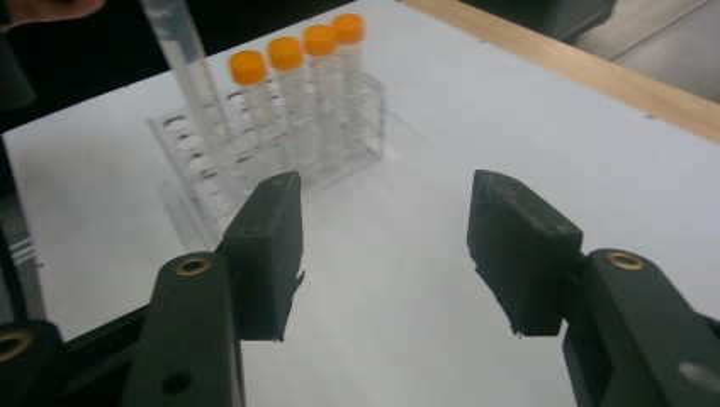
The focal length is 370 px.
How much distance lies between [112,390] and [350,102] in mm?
238

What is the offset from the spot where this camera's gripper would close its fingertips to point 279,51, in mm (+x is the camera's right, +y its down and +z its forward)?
(-55, -95, 101)

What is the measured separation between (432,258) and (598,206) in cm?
13.9

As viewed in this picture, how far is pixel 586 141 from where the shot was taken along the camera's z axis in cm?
32.7

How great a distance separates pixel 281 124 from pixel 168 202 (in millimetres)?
128

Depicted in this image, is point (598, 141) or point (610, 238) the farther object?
point (598, 141)

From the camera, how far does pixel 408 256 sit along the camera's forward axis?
26.1cm

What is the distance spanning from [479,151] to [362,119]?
112 mm

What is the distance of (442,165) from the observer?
0.317 meters

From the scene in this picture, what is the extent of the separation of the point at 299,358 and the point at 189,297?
0.175 metres

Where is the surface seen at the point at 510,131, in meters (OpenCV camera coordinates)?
(0.139, -0.066, 0.340)

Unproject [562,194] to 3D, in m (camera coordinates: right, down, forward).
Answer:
(0.161, -0.007, 0.291)

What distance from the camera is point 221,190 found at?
0.244 m

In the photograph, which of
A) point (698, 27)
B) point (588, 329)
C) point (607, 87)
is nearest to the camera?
point (588, 329)

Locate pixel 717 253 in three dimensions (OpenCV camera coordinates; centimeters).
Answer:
(24.4, 3.4, 25.0)

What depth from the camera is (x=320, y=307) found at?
23.9 centimetres

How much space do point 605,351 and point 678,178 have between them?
1.049 feet

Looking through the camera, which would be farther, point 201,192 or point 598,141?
point 598,141

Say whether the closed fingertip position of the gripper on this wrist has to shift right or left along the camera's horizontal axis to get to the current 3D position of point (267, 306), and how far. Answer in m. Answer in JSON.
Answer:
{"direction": "left", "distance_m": 0.028}

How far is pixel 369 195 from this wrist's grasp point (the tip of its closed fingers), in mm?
186

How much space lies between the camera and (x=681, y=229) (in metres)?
0.264

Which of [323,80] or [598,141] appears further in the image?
[598,141]

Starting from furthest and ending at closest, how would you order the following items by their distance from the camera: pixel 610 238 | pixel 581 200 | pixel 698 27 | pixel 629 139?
pixel 698 27, pixel 629 139, pixel 581 200, pixel 610 238

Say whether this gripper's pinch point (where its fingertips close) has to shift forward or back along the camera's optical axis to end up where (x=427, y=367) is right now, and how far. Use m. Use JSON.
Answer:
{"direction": "forward", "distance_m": 0.101}

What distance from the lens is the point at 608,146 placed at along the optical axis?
12.66 inches

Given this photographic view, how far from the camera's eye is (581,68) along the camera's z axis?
17.14 inches

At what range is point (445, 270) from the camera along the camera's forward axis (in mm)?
252
